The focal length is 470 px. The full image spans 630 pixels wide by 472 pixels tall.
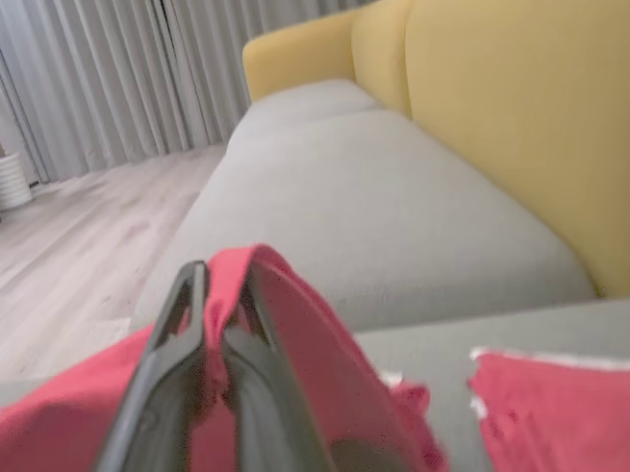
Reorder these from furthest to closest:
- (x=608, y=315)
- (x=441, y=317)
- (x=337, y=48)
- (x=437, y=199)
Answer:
(x=337, y=48)
(x=437, y=199)
(x=441, y=317)
(x=608, y=315)

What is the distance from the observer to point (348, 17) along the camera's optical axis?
2.616 metres

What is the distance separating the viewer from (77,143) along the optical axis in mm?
3650

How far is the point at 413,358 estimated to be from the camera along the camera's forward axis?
0.379 metres

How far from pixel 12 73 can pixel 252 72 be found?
2210 millimetres

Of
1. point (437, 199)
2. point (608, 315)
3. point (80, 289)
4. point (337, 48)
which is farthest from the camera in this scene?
point (337, 48)

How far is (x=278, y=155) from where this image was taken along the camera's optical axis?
112.3 cm

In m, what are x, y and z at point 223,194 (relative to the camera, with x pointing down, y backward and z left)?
(-0.083, -0.938, 0.182)

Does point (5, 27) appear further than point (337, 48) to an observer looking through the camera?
Yes

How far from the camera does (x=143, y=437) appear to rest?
0.063 m

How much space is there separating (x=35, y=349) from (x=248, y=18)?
2.922 m

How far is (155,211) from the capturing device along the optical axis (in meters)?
2.258

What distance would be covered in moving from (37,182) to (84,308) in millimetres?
2971

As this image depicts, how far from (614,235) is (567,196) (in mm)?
88

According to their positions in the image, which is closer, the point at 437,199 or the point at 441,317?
the point at 441,317

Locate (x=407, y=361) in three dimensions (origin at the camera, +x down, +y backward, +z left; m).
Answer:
(0.095, -0.377, -0.067)

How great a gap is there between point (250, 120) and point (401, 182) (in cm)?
138.3

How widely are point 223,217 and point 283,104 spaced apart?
1.454 m

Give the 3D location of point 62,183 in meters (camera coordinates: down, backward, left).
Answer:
(-0.448, -3.627, 2.092)

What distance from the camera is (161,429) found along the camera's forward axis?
6.5cm

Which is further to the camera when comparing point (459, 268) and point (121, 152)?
point (121, 152)

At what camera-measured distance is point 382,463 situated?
28.0 cm

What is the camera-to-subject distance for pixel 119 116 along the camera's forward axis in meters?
3.597
